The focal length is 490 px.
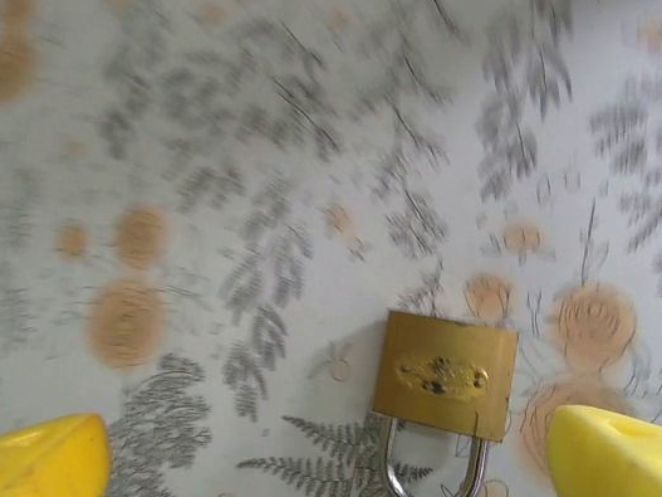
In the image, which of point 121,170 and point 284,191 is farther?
point 121,170

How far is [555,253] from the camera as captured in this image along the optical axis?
0.630 ft

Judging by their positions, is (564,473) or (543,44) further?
(543,44)

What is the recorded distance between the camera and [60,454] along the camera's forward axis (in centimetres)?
7.8

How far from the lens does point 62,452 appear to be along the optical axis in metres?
0.08

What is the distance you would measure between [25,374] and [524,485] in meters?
0.23

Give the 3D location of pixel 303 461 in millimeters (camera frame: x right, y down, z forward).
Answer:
(-11, 86, 196)

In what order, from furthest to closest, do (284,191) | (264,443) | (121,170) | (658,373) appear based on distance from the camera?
(121,170), (284,191), (264,443), (658,373)

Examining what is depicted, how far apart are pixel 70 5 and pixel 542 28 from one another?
250mm

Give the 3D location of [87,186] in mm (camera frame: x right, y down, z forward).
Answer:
(-125, -31, 246)

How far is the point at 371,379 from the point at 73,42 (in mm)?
242

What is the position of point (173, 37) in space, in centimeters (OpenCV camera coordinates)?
(-8.2, -11.0, 25.3)

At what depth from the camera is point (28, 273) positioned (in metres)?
0.24

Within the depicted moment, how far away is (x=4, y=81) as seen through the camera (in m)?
0.27

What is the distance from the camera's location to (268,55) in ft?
0.78

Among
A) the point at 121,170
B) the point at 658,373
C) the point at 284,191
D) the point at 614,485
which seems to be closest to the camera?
the point at 614,485

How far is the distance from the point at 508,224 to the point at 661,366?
0.07m

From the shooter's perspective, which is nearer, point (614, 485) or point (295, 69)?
point (614, 485)

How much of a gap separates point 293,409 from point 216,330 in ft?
0.16

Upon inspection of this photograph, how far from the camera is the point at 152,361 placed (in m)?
0.22

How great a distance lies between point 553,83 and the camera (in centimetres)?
20.6

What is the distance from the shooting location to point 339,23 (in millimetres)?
233

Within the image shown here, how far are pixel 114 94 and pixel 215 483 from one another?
198mm
